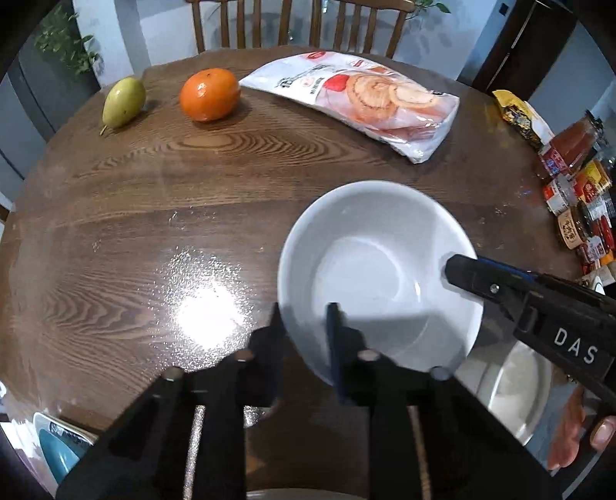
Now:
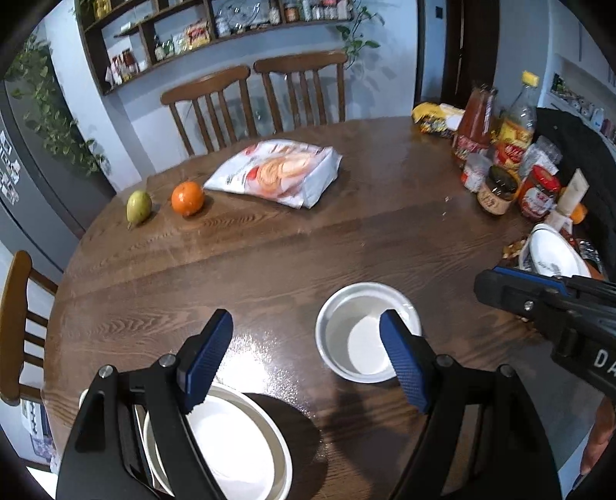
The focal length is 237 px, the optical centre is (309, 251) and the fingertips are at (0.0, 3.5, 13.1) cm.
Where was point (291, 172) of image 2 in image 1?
[413, 105]
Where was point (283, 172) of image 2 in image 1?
[398, 99]
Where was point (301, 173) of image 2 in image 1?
[431, 113]
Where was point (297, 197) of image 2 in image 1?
[416, 145]
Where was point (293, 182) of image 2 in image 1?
[417, 120]
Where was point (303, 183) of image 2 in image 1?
[434, 129]
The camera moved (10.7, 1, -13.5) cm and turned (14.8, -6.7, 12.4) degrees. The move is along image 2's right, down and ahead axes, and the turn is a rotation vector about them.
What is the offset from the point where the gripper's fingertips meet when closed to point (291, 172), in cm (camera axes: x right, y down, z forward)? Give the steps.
In image 1: (413, 105)
Lens distortion: too large to triangulate
Depth ≈ 30.8 cm
Right of the camera ≈ -2.5 cm
Down from the camera ≈ -10.7 cm
From the fingertips = (right, down, depth) - fingertips = (-2.5, -10.7, 30.8) - (0.0, 3.5, 13.1) = (-2.5, -14.2, 17.7) cm
Between the fingers? no
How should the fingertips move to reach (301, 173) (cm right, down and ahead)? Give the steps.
In image 1: (431, 113)
Lens distortion: too large to triangulate
Depth ≈ 30.2 cm
Right of the camera ≈ -1.1 cm
Down from the camera ≈ -10.5 cm
From the fingertips = (right, down, depth) - fingertips = (-1.1, -10.5, 30.2) - (0.0, 3.5, 13.1) = (-1.1, -14.0, 17.1) cm
Between the fingers? no
